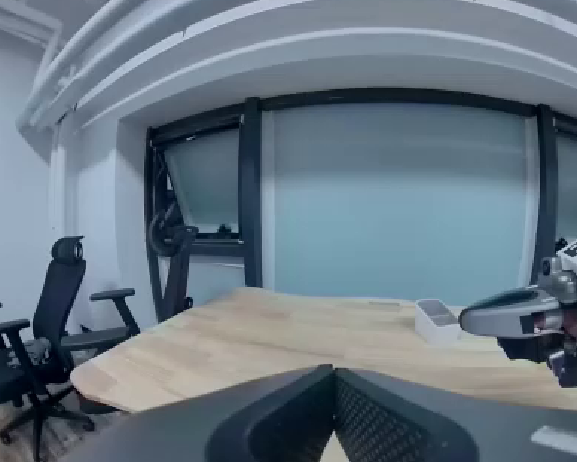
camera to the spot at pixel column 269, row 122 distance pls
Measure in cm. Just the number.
138.2

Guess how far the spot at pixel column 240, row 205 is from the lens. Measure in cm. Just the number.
136.1

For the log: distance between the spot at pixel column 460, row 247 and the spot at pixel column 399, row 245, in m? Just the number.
0.356

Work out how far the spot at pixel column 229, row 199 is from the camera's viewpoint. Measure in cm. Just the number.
169.1

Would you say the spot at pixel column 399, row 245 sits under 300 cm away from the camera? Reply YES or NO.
YES

